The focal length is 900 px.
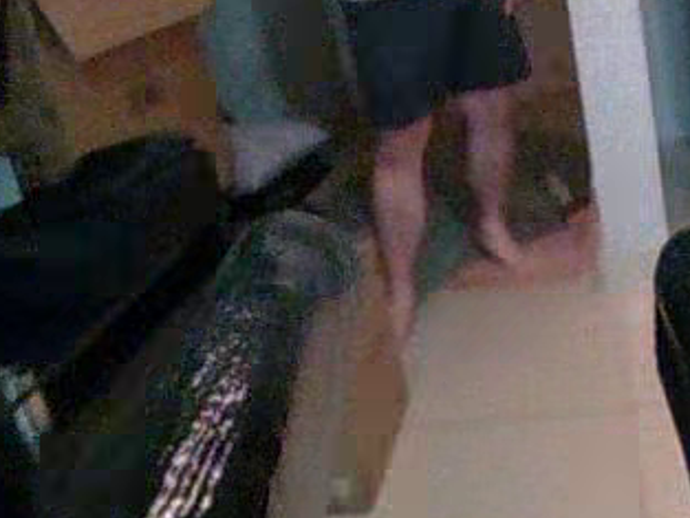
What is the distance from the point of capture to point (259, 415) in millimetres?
70

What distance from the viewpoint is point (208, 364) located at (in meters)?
0.072

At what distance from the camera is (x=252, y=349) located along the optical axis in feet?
0.239

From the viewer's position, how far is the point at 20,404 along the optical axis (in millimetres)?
939

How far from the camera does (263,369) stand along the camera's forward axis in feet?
0.238

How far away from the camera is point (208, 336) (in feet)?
0.235

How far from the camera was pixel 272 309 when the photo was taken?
0.074 metres

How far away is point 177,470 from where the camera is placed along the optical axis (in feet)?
0.222

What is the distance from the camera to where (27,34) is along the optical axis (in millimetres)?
1271
